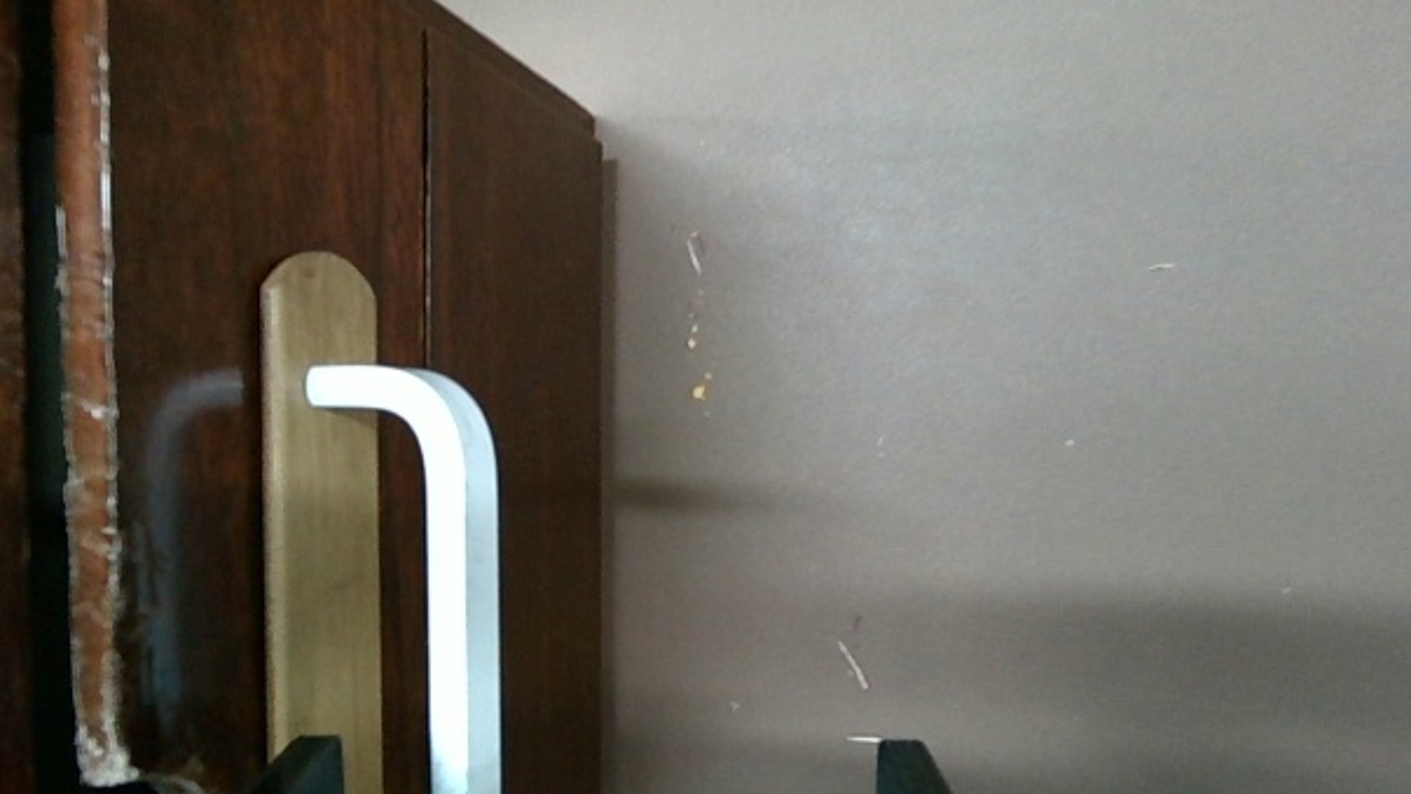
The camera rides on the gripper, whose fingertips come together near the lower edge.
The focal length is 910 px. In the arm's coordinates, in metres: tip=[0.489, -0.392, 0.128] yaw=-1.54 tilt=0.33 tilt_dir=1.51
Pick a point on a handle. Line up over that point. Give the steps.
Handle: at (464, 668)
Where the gripper would land: (776, 585)
Gap right in the image ~ -0.020 m
Gap up in the image ~ 0.020 m (measured in the arm's xy plane; from this camera angle, the point appears below the landing spot)
Image right, in the arm's axes = (cos(yaw), sin(yaw)) = (cos(-1.54), sin(-1.54)) = (0.031, -1.000)
Image up, in the arm's axes = (-sin(yaw), cos(yaw)) = (1.000, 0.031)
Move = gap right * image right + gap up * image up = -0.020 * (0.031, -1.000) + 0.020 * (1.000, 0.031) = (0.019, 0.021) m
New position = tip + move = (0.489, -0.392) + (0.019, 0.021) = (0.508, -0.371) m
Length of the move = sqrt(0.019**2 + 0.021**2) = 0.028 m
Lined up before the move (within 0.02 m)? 0.028 >= 0.02, so no
